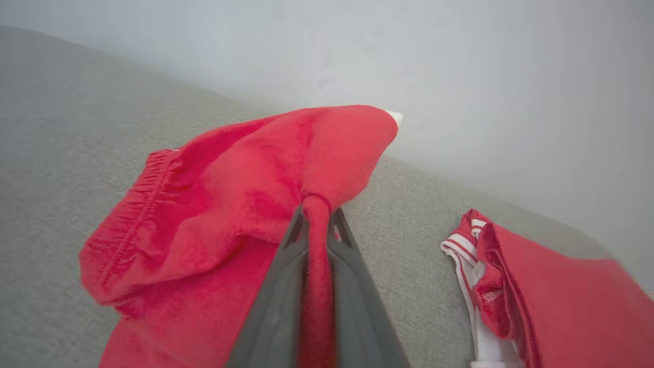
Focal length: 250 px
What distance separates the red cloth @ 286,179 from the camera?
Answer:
~141 mm
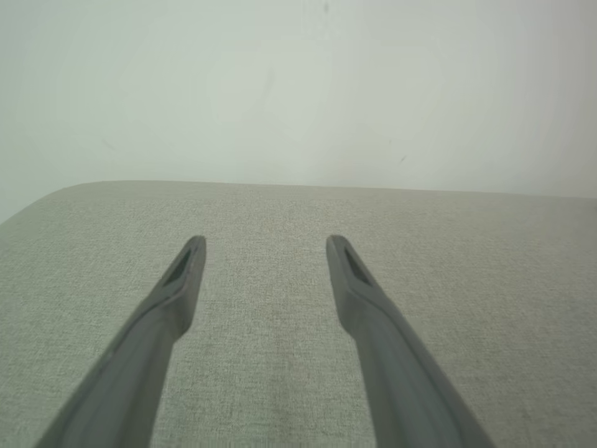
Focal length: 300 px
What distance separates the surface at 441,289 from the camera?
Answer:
~269 mm
